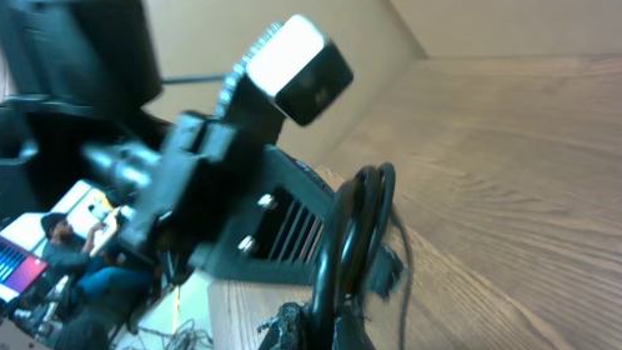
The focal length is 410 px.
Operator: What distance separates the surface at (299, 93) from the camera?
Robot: Roughly 0.202 m from the viewpoint.
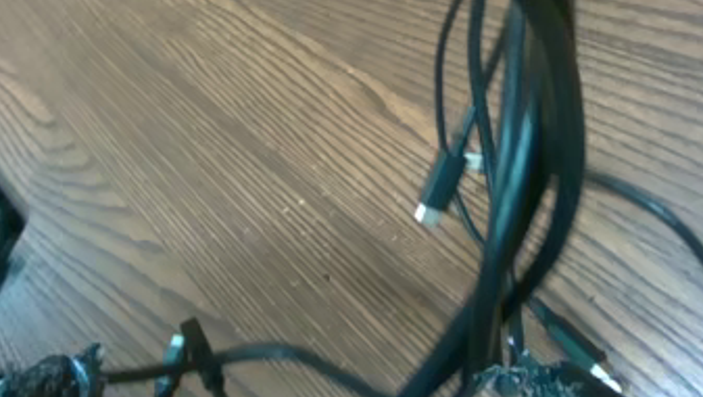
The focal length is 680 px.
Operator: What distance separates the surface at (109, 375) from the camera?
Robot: Roughly 0.407 m from the viewpoint.
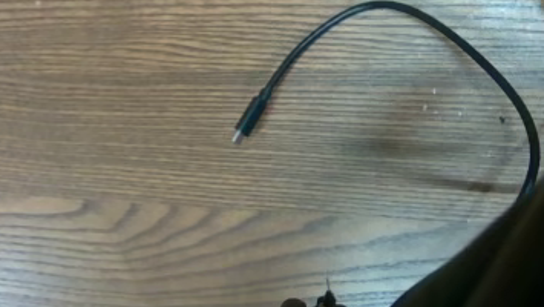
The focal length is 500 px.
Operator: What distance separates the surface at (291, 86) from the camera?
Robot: Roughly 0.309 m from the viewpoint.
